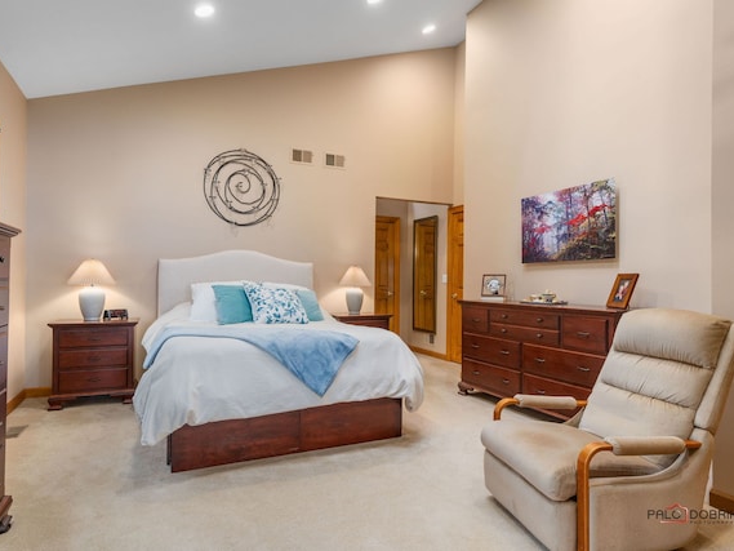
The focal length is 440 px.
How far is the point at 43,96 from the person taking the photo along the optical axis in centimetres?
411

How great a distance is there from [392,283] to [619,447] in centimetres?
565

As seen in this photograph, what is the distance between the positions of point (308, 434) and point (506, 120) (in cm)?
370

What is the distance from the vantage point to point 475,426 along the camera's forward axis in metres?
3.54

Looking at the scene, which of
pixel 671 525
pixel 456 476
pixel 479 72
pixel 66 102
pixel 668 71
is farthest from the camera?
pixel 479 72

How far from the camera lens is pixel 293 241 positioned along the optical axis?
5.16m

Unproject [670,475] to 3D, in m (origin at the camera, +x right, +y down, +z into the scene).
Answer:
(1.24, 0.82, 1.83)

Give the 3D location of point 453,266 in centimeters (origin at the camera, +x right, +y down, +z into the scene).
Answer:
(123, -13, 629)

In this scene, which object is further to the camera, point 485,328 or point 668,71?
point 485,328

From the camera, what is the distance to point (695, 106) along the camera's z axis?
2958 millimetres

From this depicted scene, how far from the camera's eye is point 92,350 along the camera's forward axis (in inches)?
153

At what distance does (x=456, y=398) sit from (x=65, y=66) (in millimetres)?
4571

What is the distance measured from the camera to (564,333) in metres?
3.43

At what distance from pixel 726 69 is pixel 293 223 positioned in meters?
3.99

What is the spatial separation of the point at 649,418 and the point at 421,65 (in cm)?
518

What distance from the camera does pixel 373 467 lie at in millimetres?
2699

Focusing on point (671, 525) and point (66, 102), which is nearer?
point (671, 525)

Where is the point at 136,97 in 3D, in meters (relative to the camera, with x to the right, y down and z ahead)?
(-2.38, -1.84, 4.47)

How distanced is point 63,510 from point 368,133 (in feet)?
15.7

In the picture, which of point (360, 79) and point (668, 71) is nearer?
point (668, 71)

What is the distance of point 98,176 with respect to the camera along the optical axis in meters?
4.33

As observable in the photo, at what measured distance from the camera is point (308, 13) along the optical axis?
383 centimetres

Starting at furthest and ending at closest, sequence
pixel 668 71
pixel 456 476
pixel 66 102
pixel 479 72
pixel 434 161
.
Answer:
pixel 434 161
pixel 479 72
pixel 66 102
pixel 668 71
pixel 456 476
